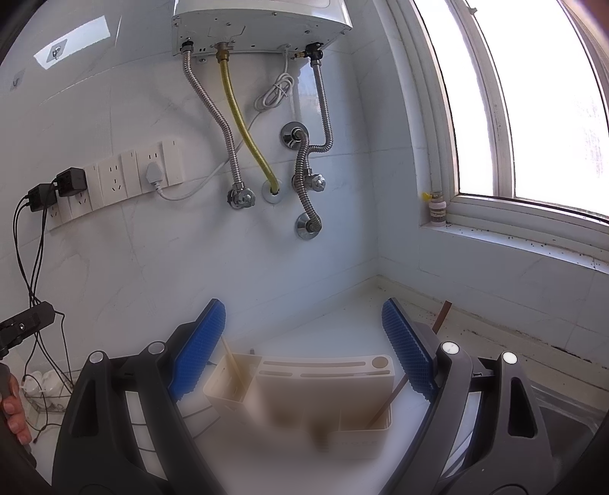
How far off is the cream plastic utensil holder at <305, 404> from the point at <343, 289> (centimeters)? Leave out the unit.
42.1
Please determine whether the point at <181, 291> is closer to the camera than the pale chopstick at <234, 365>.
No
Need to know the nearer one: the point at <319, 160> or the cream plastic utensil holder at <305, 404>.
cream plastic utensil holder at <305, 404>
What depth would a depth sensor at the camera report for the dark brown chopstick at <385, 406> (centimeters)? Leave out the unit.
21.0
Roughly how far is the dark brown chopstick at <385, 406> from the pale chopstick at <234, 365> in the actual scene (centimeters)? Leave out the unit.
19.8
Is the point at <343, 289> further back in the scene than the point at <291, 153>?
Yes
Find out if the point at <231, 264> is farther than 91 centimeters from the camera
No
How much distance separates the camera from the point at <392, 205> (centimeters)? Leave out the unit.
57.5
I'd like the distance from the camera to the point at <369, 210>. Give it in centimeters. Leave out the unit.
62.5
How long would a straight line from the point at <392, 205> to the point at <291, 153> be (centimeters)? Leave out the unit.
29.0
